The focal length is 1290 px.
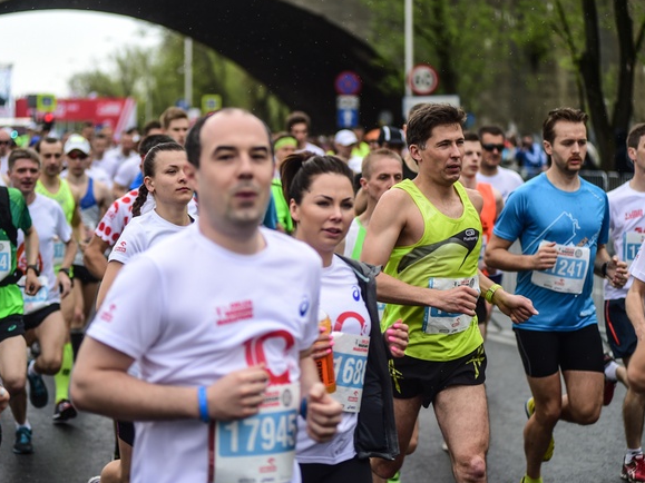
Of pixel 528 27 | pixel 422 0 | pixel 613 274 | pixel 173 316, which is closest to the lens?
pixel 173 316

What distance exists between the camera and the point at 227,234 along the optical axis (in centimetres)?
346

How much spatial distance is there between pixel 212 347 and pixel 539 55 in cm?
3007

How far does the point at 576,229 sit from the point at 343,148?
342 inches

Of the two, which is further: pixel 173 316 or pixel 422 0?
pixel 422 0

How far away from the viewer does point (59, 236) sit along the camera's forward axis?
32.0ft

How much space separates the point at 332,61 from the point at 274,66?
5.49 m

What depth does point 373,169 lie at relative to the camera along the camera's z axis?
786 centimetres

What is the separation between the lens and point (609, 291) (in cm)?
879

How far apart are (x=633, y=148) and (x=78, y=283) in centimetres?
498

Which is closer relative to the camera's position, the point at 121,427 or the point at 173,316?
the point at 173,316

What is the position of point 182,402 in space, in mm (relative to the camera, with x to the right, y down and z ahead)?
(-366, 420, 3366)

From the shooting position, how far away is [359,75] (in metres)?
39.8

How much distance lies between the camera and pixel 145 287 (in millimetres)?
3361

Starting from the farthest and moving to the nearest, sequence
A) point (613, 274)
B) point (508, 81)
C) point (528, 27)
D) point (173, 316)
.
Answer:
point (508, 81) → point (528, 27) → point (613, 274) → point (173, 316)

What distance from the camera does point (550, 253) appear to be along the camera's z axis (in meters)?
6.85

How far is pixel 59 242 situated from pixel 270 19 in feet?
87.4

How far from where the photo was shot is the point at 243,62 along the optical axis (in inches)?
1774

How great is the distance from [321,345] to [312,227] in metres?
0.87

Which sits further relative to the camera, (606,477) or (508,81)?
(508,81)

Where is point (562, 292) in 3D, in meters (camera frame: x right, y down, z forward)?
(1.31, 0.28, 7.07)

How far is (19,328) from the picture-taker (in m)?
7.85

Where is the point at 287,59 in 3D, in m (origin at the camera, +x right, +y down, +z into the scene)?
(-1.22, -6.46, 45.77)
